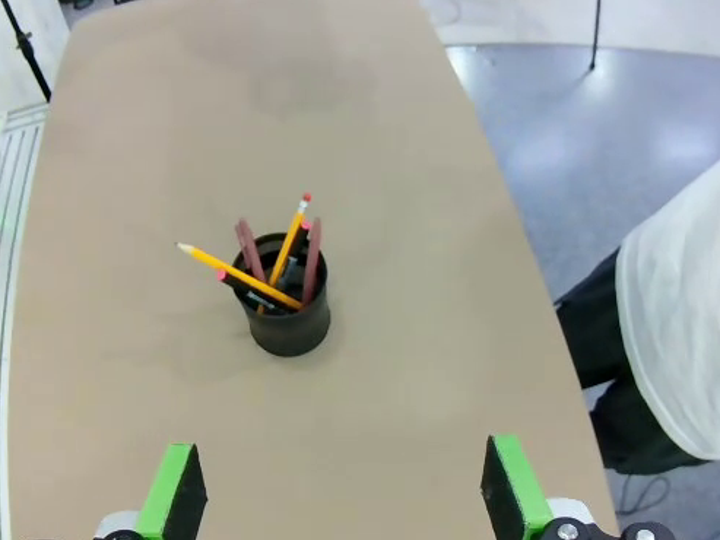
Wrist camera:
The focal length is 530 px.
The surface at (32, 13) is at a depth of 1.50 m.
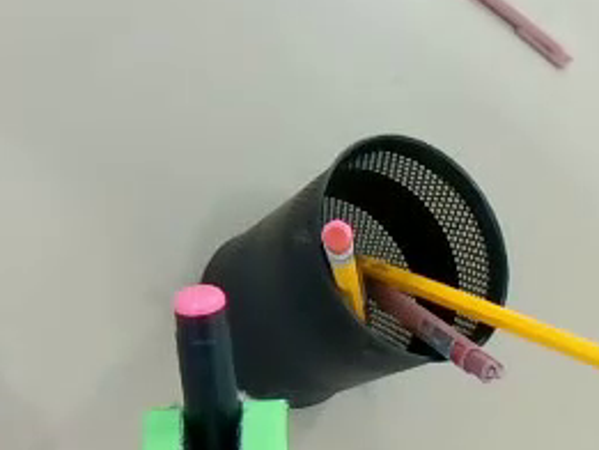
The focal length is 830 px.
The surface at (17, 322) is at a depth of 0.31 m.
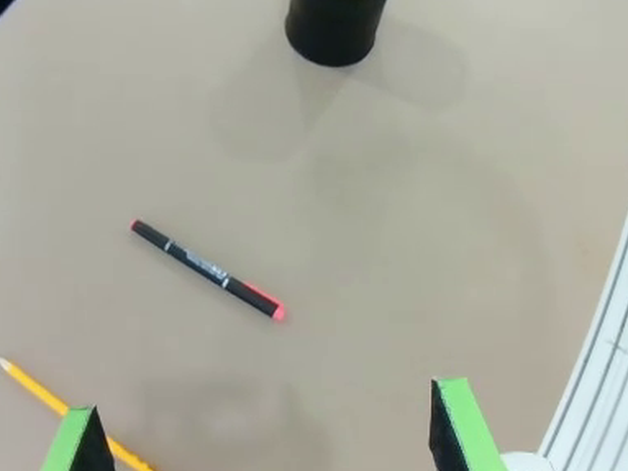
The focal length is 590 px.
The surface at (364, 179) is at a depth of 0.48 m.
